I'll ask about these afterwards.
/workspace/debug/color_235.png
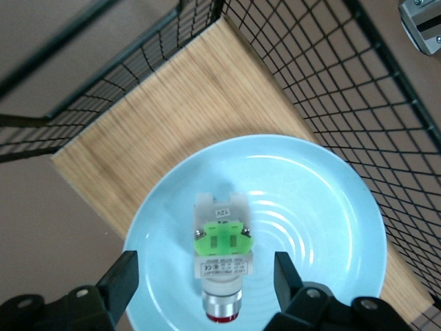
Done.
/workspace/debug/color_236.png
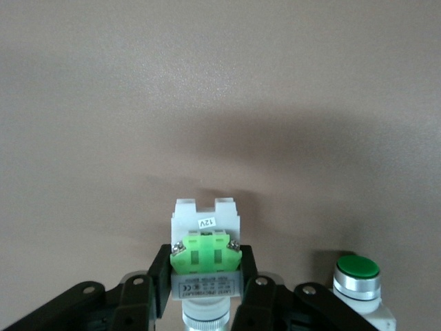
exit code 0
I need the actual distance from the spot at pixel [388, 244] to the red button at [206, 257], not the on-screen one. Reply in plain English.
The spot at pixel [388, 244] and the red button at [206, 257] are 13.1 cm apart.

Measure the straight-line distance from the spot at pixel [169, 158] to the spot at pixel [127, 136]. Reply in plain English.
The 3D distance between the spot at pixel [169, 158] and the spot at pixel [127, 136] comes to 3.3 cm.

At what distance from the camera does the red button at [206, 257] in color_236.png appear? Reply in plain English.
The depth at the red button at [206, 257] in color_236.png is 13.9 cm.

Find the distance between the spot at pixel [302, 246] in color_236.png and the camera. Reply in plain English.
The spot at pixel [302, 246] in color_236.png appears at a camera distance of 19.0 cm.

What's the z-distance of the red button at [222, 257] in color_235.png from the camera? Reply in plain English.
Measured from the camera, the red button at [222, 257] in color_235.png is 16.6 cm away.

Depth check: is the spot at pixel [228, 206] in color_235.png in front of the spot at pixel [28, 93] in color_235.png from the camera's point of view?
yes

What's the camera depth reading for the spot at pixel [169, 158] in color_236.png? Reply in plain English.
From where the picture was taken, the spot at pixel [169, 158] in color_236.png is about 18.6 cm away.

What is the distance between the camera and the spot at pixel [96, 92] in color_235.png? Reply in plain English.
The camera sees the spot at pixel [96, 92] in color_235.png at a depth of 15.6 cm.

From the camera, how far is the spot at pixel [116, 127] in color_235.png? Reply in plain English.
The depth of the spot at pixel [116, 127] in color_235.png is 17.7 cm.

